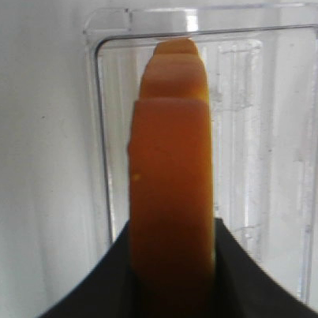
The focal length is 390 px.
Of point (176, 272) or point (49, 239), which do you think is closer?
point (176, 272)

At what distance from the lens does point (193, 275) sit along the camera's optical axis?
0.081m

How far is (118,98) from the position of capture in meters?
0.226

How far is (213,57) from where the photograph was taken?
0.243 m

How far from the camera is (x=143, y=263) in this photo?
0.268 feet

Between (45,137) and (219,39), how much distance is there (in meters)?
0.121

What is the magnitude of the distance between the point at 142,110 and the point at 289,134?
0.226 m

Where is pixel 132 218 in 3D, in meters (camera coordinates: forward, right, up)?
(0.081, -0.005, -0.012)

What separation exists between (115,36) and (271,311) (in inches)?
7.00

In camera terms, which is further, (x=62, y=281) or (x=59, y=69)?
(x=62, y=281)

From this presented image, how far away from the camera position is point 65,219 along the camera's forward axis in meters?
0.234

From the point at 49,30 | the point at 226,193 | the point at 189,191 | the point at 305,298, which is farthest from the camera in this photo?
the point at 305,298

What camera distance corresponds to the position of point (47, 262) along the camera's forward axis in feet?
0.781

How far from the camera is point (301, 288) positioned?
1.111 feet

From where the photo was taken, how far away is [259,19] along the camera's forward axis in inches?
9.77

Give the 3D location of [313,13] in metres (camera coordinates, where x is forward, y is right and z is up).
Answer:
(0.264, 0.107, 0.101)

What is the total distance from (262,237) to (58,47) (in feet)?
0.672

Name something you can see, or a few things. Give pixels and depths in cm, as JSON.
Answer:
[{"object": "tray", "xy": [291, 152], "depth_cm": 29.2}]
